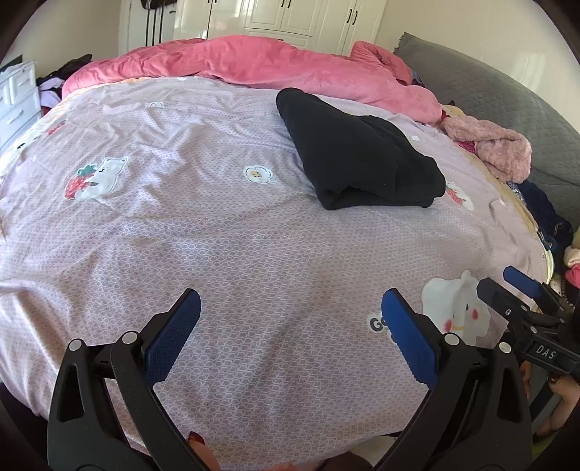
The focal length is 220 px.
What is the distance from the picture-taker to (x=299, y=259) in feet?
0.595

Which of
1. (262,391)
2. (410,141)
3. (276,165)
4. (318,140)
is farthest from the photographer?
(410,141)

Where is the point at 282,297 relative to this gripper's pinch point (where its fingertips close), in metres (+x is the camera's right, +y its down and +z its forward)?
(-0.005, 0.013, 0.025)

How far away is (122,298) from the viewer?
4.72 inches

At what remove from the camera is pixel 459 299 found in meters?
0.173

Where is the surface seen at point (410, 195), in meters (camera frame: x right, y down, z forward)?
(0.147, -0.043, 0.241)

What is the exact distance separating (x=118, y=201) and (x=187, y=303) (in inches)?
6.50

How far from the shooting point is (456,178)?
0.384 metres

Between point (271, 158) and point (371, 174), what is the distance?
0.136 metres

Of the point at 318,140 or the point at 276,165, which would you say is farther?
the point at 276,165

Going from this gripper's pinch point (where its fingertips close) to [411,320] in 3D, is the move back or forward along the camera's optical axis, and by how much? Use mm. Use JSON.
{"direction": "back", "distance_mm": 54}

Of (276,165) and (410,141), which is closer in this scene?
(276,165)

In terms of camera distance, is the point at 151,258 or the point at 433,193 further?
the point at 433,193

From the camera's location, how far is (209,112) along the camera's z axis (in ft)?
1.096

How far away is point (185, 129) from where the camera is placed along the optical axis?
28.6cm

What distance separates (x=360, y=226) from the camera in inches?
8.80

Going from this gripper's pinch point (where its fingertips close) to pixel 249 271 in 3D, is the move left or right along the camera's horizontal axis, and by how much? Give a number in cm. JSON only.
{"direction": "left", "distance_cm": 3.1}

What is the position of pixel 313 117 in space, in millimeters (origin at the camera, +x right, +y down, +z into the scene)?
(30, -151, 267)

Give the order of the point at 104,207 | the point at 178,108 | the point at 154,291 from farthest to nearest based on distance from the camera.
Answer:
1. the point at 178,108
2. the point at 104,207
3. the point at 154,291

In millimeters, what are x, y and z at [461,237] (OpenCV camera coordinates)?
(235, 9, 240)

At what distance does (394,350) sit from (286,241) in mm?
128

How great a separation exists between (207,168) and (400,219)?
0.773ft

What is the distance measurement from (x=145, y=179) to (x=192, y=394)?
0.712 ft

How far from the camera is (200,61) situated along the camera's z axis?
1.530 feet

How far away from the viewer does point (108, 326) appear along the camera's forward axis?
0.342 ft

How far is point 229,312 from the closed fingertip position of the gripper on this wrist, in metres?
0.047

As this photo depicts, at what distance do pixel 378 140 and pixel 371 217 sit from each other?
0.332ft
